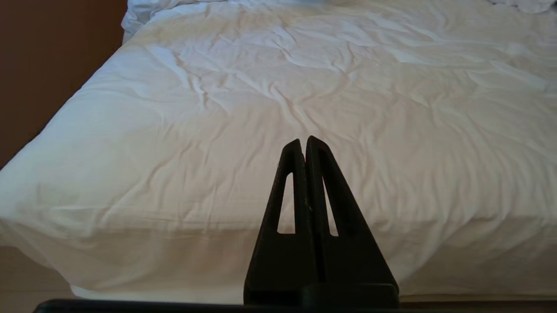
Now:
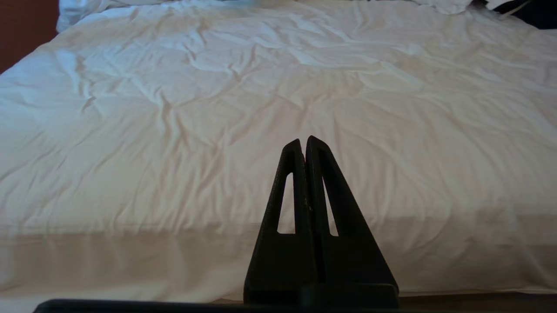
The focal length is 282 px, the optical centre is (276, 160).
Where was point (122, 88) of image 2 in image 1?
[233, 84]
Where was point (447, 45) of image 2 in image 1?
[548, 44]
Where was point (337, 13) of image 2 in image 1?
[414, 12]
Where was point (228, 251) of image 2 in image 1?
[388, 250]
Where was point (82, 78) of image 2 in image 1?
[187, 72]
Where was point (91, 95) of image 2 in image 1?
[203, 90]
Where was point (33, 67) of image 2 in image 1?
[132, 62]
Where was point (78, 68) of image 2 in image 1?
[179, 63]
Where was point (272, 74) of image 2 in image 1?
[380, 72]
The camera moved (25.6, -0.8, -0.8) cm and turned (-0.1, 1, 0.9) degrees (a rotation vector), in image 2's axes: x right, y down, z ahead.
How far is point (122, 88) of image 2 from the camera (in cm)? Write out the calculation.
In image 1: (233, 84)
Lens distortion: small
Without the rotation = (233, 84) rotated by (0.1, -1, -0.9) degrees = (227, 84)
Parallax in x = 227 - 122 = 105 px
Pixels from centre = 227 - 276 = -49 px
Depth = (focal length * move right - pixels from centre * move ahead) / parallax = (282 * 25.6 - (-49) * (-0.8)) / 105 = (7219.2 - 39.2) / 105 = 7180 / 105 = 68.4 cm
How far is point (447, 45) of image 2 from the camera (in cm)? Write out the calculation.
In image 1: (548, 44)
Lens distortion: too large to triangulate
Estimated depth ~ 80.2 cm
